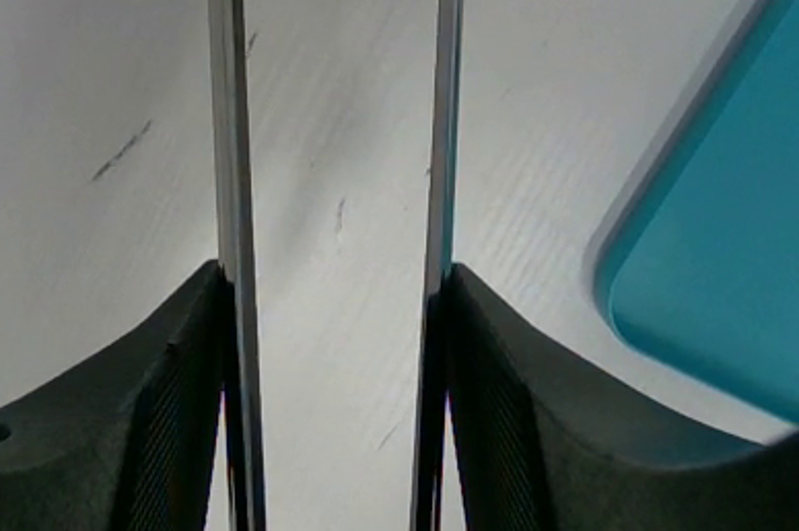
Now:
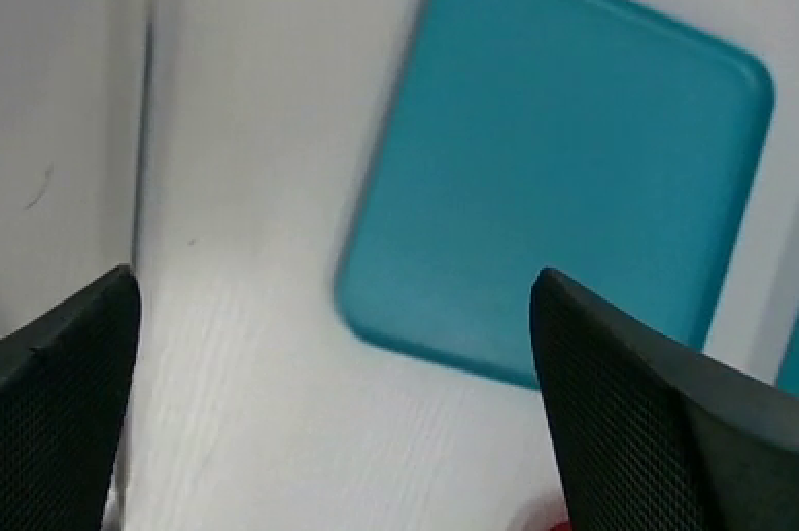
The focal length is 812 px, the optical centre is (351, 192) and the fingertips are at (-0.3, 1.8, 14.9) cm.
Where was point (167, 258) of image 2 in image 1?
[379, 190]
